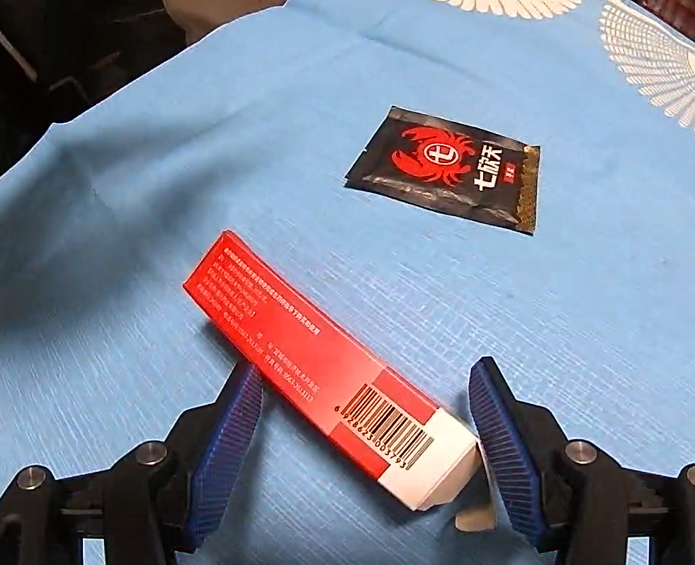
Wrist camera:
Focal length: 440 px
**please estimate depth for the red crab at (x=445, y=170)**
roughly 203 millimeters

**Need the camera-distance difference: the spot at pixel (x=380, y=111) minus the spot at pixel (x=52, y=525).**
roughly 175 millimeters

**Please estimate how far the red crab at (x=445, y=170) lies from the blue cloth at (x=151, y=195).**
roughly 147 millimeters

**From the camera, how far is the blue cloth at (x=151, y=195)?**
roughly 202 millimeters

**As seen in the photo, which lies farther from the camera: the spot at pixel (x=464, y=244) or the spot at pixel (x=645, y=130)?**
the spot at pixel (x=645, y=130)

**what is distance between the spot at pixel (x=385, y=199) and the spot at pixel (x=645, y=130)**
roughly 201 millimeters

